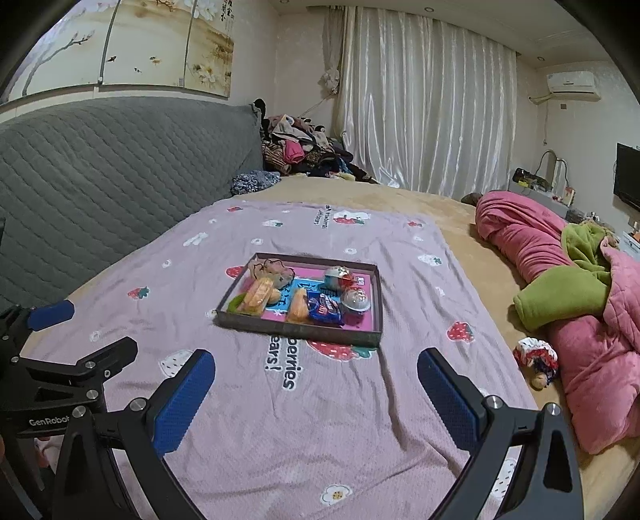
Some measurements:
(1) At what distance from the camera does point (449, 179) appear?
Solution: 2.36 m.
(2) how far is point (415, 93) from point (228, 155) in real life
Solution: 2.09 m.
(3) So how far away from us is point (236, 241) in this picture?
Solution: 0.71 m.
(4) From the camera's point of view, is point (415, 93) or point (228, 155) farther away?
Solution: Point (415, 93).
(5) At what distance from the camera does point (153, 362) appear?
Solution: 0.32 m.
